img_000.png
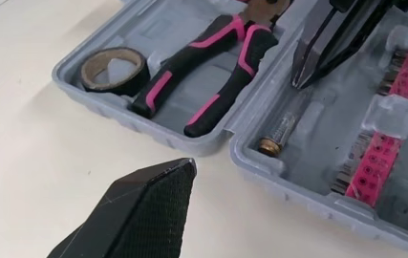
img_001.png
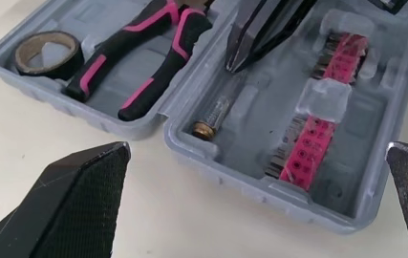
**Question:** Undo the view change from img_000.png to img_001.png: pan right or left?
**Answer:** left

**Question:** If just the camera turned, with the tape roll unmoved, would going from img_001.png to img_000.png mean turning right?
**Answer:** no

